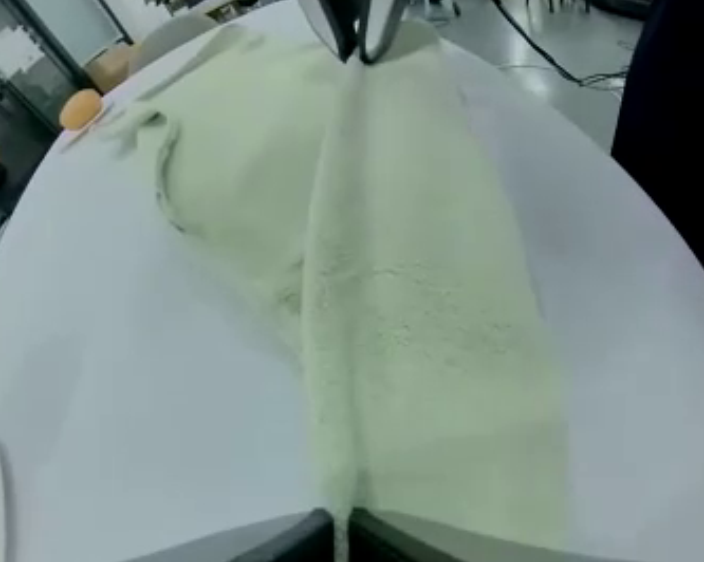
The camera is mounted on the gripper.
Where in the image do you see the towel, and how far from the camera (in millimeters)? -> x=415, y=309, 123 millimeters
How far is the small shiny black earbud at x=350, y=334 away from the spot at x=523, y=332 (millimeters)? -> I can't spot any small shiny black earbud.
